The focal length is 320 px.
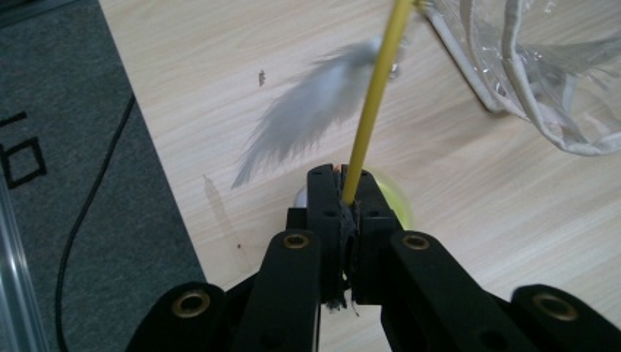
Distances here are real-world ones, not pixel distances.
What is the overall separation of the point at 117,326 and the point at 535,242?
0.951 m

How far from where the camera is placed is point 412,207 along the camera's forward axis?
0.898 feet

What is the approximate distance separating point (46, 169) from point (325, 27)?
969 mm

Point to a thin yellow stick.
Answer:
[377, 88]

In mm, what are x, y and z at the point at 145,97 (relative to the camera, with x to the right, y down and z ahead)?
(-149, -71, 287)

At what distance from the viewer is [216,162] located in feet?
0.910

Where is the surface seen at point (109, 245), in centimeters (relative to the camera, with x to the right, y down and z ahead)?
(-54.5, 19.2, 85.9)

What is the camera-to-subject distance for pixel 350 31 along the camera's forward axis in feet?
0.998

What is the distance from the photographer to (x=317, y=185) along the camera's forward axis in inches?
4.53

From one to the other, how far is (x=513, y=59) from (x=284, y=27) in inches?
8.07

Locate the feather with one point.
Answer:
(308,110)

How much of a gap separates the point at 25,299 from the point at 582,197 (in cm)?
116.8

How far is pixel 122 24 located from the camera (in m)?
0.300

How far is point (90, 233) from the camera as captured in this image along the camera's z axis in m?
0.863

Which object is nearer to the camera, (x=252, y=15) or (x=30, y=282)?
(x=252, y=15)

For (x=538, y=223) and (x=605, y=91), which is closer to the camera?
(x=538, y=223)

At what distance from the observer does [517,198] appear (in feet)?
0.910

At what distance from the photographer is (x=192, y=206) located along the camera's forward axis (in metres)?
0.270

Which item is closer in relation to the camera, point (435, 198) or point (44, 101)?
point (435, 198)
